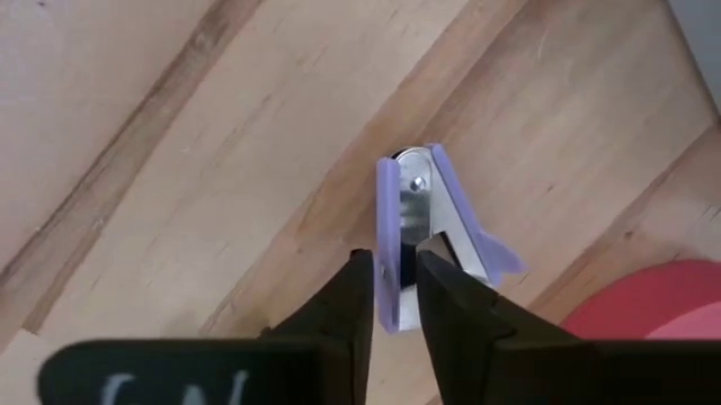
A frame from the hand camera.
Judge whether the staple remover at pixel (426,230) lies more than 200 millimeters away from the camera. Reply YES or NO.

NO

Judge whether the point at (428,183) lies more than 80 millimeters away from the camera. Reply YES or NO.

YES

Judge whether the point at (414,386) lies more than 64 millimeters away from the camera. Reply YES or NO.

YES

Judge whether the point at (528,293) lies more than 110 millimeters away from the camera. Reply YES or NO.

YES

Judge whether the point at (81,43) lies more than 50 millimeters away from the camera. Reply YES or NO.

YES

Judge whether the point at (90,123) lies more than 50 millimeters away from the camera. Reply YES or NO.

YES

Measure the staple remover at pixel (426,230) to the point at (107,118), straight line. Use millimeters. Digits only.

93

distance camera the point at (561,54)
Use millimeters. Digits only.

110

